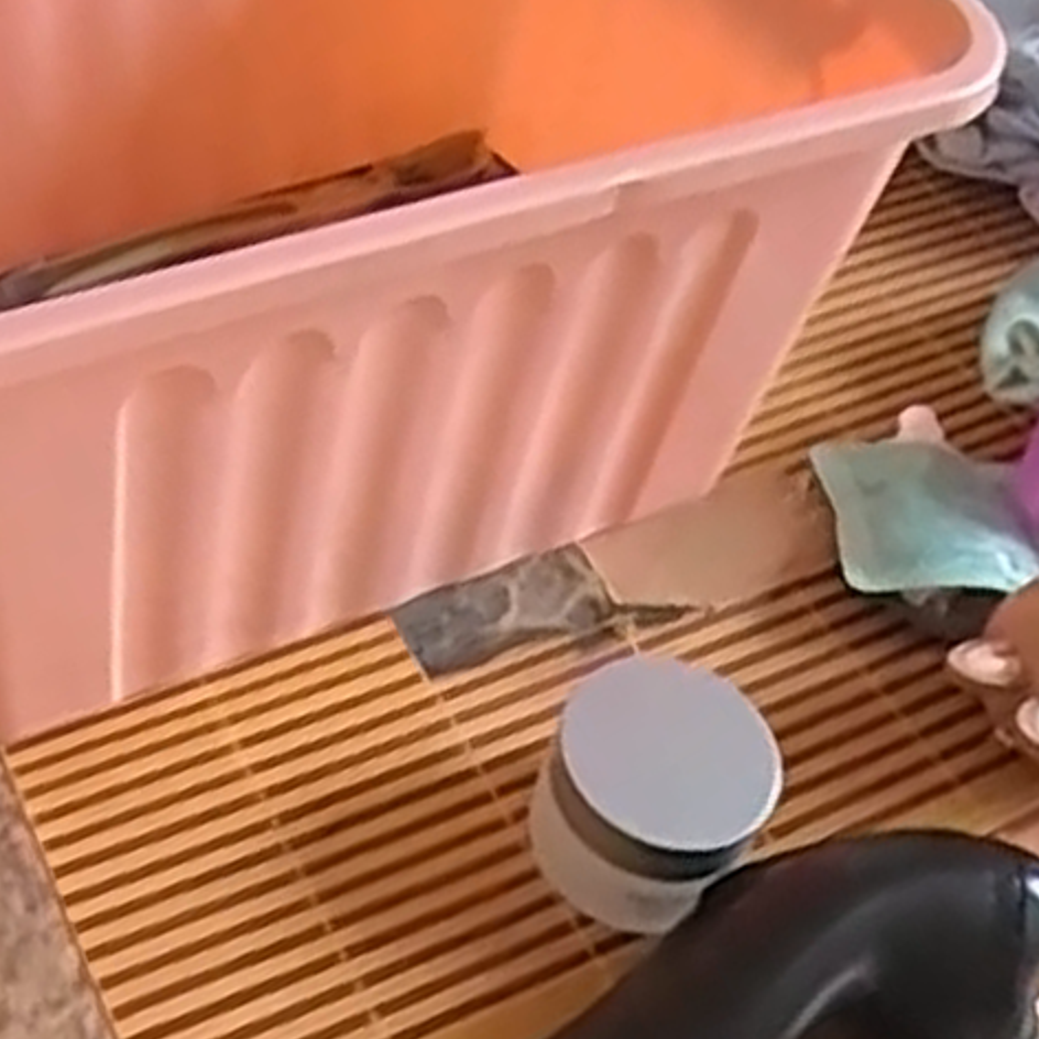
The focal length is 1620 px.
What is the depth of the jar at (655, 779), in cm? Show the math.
Opposite edges: (655, 654), (655, 935)
Physical size ≈ 7.1 cm
Apparent size = 935 − 654 = 281 px
Depth = focal length × physical size / apparent size = 1620 × 7.1 / 281 = 40.9 cm
